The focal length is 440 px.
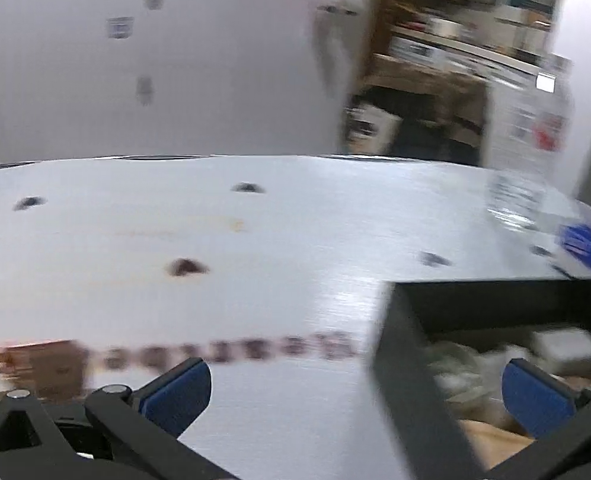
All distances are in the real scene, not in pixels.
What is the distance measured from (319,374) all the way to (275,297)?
0.081 meters

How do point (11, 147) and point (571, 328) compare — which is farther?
point (11, 147)

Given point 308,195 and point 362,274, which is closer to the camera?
point 362,274

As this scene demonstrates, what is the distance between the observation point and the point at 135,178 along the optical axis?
491 millimetres

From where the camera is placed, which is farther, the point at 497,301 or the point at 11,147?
the point at 11,147

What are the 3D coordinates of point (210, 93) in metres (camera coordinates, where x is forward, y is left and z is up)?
(1.116, 0.232, 0.384)

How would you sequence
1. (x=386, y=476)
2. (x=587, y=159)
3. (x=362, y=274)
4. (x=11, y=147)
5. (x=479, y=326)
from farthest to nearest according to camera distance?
(x=587, y=159), (x=11, y=147), (x=362, y=274), (x=479, y=326), (x=386, y=476)

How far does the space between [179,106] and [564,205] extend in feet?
3.072

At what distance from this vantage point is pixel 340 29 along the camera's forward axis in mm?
1096

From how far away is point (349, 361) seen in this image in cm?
28.4

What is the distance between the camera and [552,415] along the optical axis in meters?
0.094

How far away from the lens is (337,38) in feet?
3.655

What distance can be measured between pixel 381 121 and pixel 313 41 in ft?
0.950

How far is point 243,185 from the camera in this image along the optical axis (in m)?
0.500

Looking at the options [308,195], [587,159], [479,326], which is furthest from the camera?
[587,159]

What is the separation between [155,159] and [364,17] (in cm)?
82.0

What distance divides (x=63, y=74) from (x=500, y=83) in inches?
75.07

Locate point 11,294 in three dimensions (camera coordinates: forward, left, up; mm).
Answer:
(295, 225, -39)

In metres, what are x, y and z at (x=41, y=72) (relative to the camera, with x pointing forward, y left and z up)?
(0.962, 0.678, 0.435)

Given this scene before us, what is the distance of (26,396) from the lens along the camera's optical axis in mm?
85

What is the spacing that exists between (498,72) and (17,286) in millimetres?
2256

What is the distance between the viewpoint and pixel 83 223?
0.395 meters

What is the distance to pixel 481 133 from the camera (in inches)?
48.18
